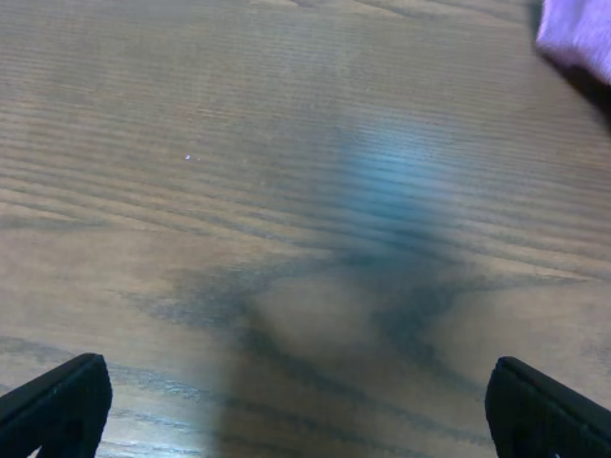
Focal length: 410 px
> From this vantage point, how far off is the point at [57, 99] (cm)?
Roughly 24.8 cm.
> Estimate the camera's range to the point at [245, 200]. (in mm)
I'd say 225 mm.
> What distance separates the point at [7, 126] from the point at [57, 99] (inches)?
Close to 1.3 in.
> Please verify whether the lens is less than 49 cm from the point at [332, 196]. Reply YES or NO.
YES
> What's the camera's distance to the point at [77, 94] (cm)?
It's 25.0 cm away.
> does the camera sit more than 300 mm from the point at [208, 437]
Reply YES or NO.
NO
